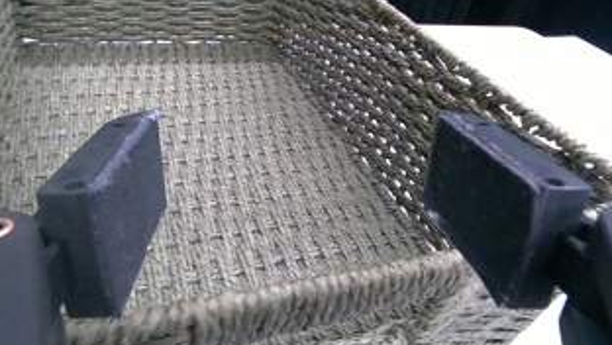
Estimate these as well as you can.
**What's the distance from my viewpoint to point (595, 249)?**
I'd say 72 millimeters.

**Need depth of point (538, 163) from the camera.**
Close to 85 millimeters.

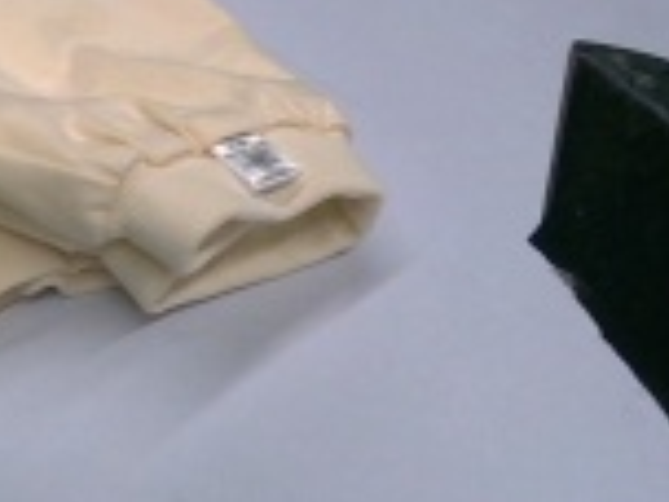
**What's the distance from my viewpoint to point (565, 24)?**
I'd say 446 millimeters.

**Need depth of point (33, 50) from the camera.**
Close to 301 millimeters.

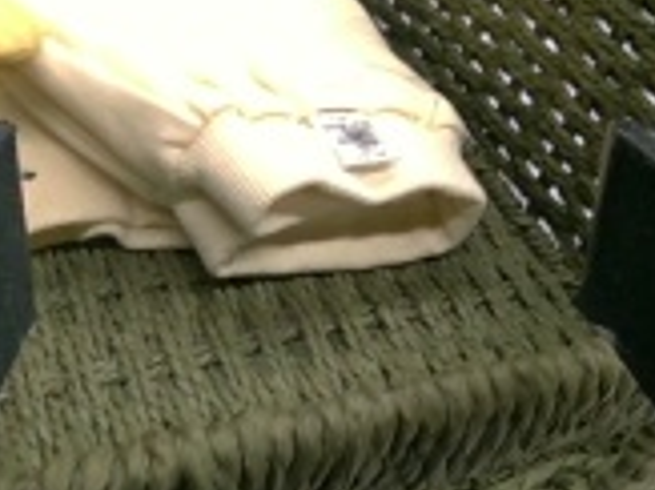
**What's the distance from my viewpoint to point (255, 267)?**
I'd say 240 millimeters.

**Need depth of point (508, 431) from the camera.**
Close to 110 millimeters.

